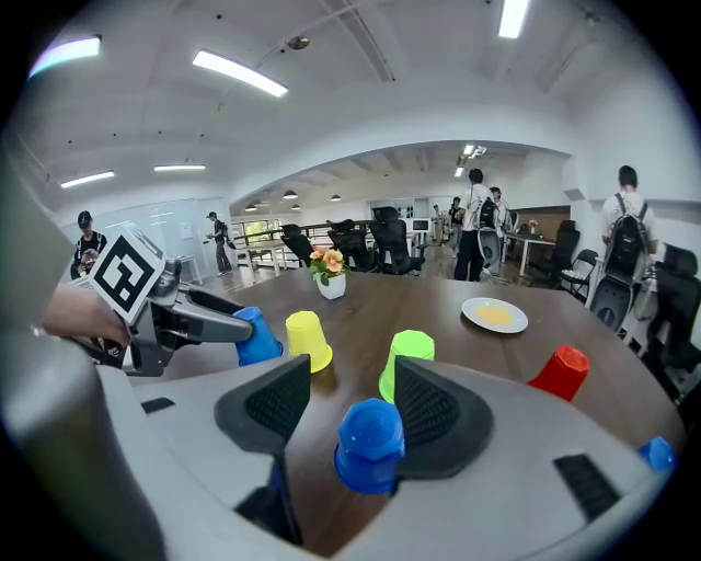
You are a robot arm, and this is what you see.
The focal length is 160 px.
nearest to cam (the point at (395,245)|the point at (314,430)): the point at (314,430)
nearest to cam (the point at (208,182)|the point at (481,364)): the point at (481,364)
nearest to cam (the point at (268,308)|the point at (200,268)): the point at (268,308)
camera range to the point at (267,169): 3.20 m
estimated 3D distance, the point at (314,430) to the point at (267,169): 4.51 m
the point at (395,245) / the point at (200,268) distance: 4.77 m
